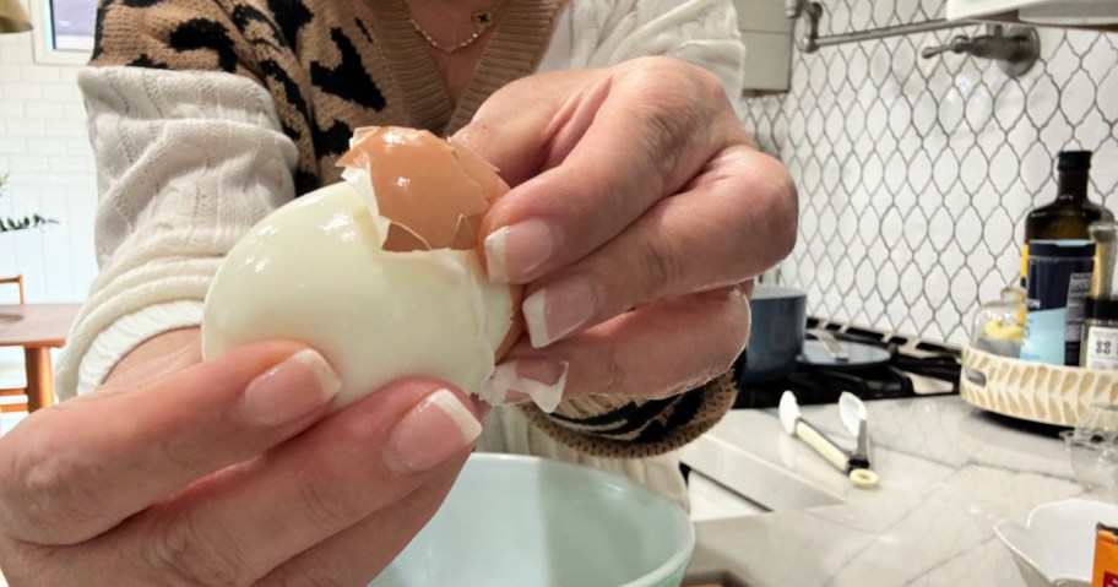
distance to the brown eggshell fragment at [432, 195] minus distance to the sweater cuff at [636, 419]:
-13.0 cm
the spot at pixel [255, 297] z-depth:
20.4 cm
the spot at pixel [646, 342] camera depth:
23.9 cm
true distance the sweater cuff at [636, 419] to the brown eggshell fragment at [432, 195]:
15.1 cm
